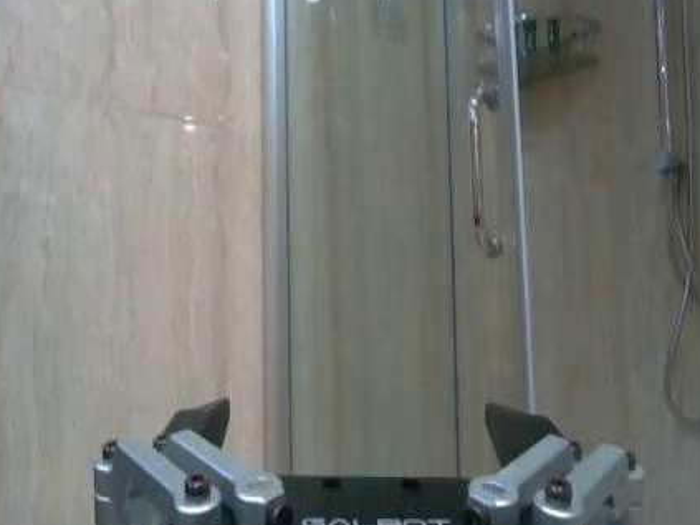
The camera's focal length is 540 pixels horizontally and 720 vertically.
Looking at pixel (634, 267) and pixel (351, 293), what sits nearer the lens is pixel (351, 293).
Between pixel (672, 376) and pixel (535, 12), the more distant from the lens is pixel (535, 12).
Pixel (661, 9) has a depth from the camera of 4.1 feet.
